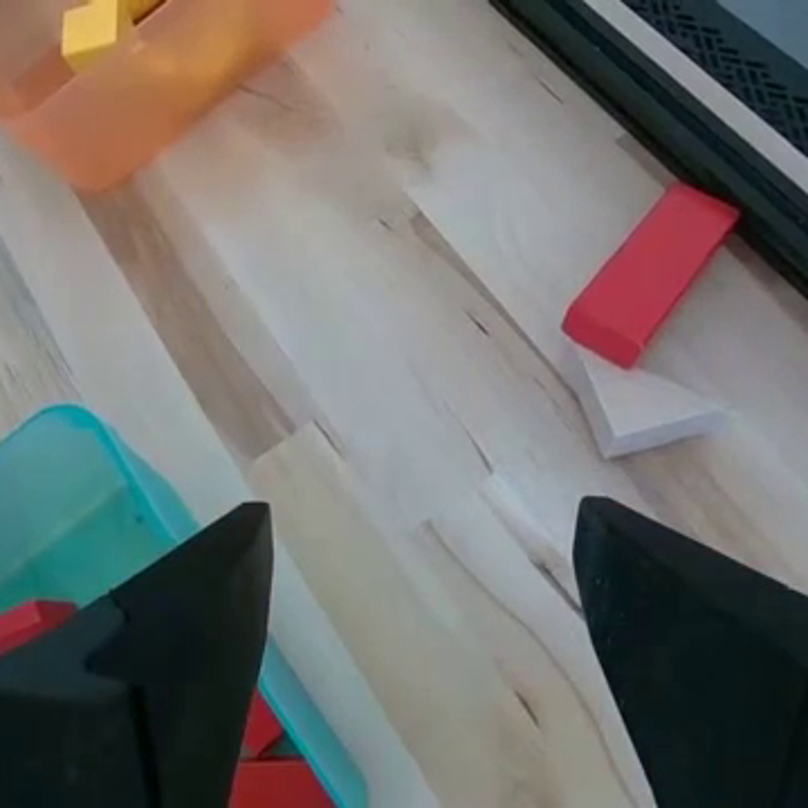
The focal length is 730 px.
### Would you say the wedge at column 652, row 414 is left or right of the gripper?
Right.

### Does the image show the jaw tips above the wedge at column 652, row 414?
No.

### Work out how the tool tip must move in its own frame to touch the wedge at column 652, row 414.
Right 91 mm; down 35 mm; forward 141 mm.

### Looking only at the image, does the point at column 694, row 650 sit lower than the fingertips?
Yes.

